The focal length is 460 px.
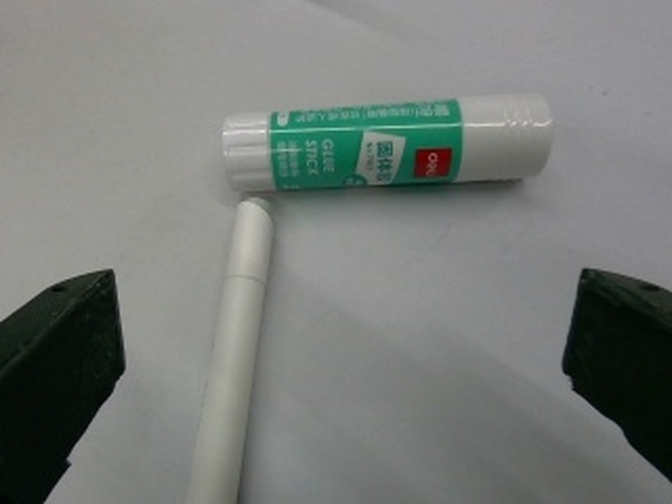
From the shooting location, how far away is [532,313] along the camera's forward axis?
0.135 m

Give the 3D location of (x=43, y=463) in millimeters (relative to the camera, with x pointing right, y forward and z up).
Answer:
(-43, 63, -31)

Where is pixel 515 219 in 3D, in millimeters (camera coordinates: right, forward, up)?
(56, 149, 10)

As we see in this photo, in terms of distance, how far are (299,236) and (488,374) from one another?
69 millimetres

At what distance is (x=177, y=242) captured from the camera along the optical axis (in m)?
0.149

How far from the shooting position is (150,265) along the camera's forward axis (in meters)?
0.146

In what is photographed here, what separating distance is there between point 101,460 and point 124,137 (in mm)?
115

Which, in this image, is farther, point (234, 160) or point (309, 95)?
point (309, 95)

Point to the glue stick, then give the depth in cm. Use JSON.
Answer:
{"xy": [385, 143], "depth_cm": 13.6}

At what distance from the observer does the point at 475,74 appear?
177mm

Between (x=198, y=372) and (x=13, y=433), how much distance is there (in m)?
0.074

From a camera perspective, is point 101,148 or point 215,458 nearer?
point 215,458

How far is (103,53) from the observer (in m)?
0.192

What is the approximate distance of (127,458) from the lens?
0.120 meters

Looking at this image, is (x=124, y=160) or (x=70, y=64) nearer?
(x=124, y=160)

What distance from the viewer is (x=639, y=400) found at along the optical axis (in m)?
0.077

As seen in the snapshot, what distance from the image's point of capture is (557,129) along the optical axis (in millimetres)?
164

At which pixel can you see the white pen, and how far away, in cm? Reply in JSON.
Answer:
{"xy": [236, 347], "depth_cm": 12.3}

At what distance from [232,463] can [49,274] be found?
0.090 m
